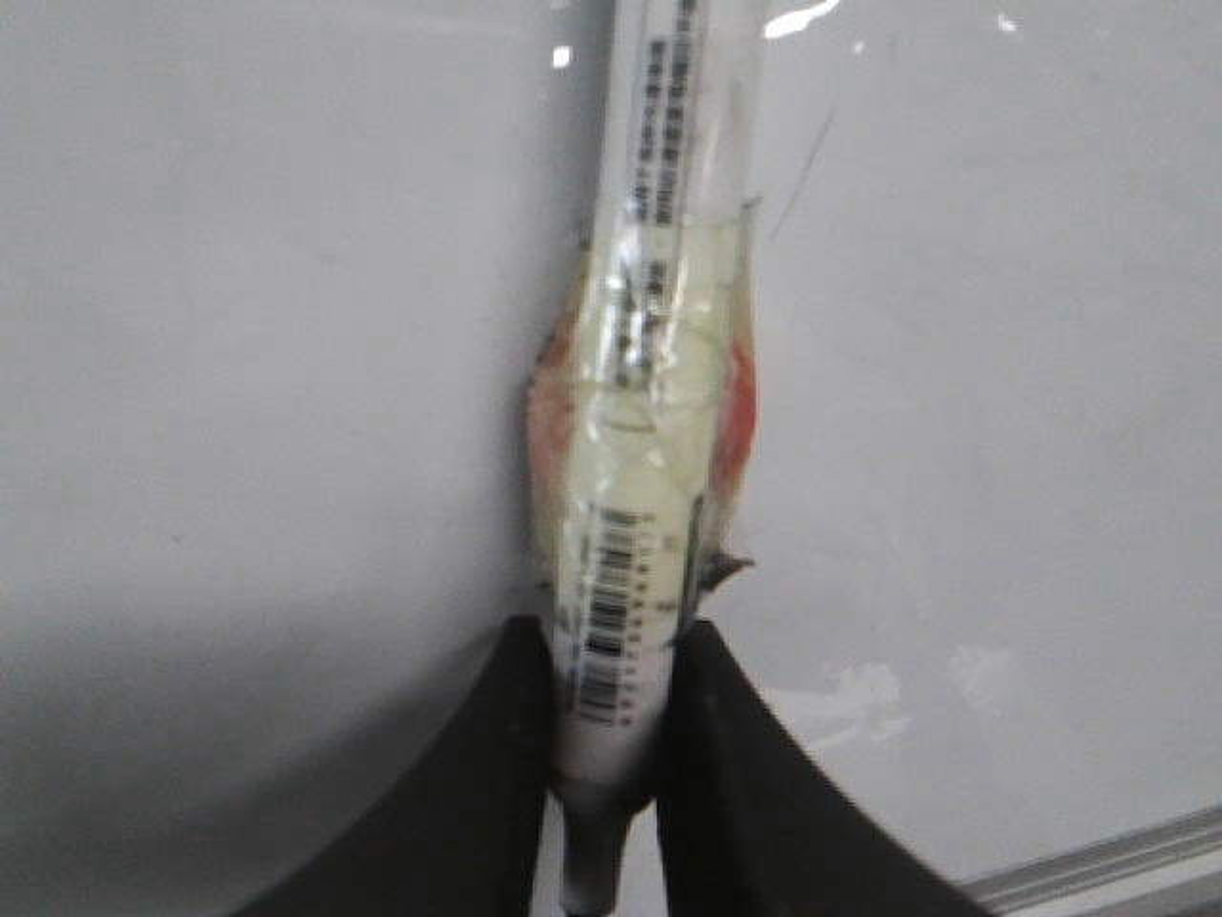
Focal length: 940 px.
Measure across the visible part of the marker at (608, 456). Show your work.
Actual size ≈ 2.5 cm
Edges: (530, 455), (747, 460)
Size in pixels = sqrt((747 - 530)^2 + (460 - 455)^2) = 217 px
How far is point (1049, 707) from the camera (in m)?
0.154
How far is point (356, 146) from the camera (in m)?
0.103
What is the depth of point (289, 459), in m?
0.114
